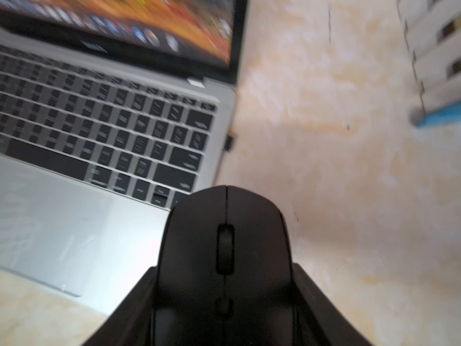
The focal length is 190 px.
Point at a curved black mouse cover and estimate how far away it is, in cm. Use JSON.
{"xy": [222, 294], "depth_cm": 6.9}
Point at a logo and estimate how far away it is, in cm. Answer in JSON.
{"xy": [90, 45], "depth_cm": 19.5}
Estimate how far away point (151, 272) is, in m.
0.08
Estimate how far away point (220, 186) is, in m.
0.09
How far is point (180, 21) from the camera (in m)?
0.15
